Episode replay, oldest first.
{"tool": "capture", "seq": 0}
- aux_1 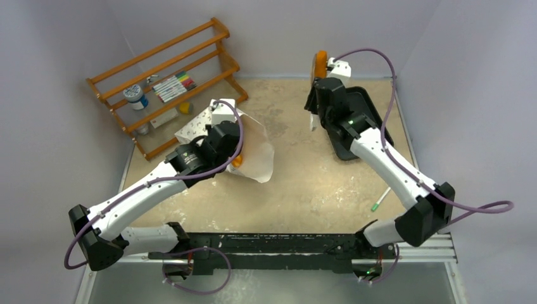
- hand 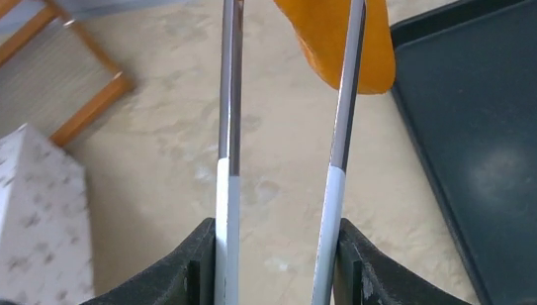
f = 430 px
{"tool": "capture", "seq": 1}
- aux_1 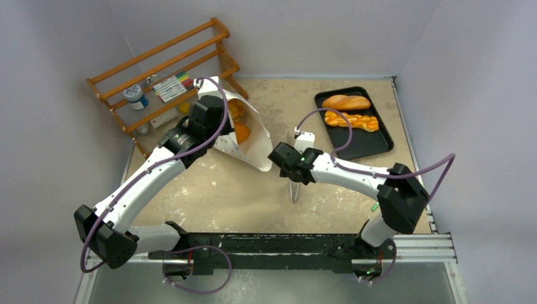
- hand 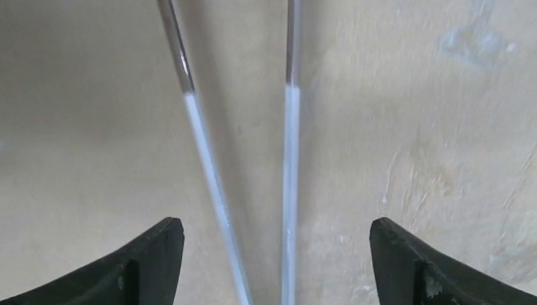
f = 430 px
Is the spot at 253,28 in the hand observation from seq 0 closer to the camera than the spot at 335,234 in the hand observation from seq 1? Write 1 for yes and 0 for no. 0
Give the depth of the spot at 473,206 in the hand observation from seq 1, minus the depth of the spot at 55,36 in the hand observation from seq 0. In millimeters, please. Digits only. -379
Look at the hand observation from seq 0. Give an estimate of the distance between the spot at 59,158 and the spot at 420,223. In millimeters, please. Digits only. 386
